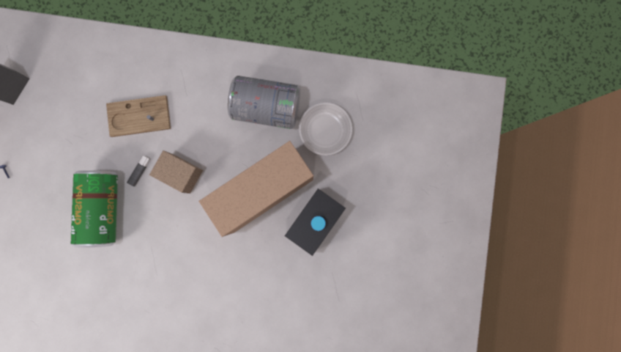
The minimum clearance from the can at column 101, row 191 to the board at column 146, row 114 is 6.4 cm.
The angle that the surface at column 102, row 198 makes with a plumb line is 43°.
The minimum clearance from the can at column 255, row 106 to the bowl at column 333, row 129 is 0.7 cm.
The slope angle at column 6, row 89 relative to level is 90°.
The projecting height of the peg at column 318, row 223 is 1.6 cm.
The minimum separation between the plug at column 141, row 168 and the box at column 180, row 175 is 2.8 cm.
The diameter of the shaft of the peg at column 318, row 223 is 2.1 cm.
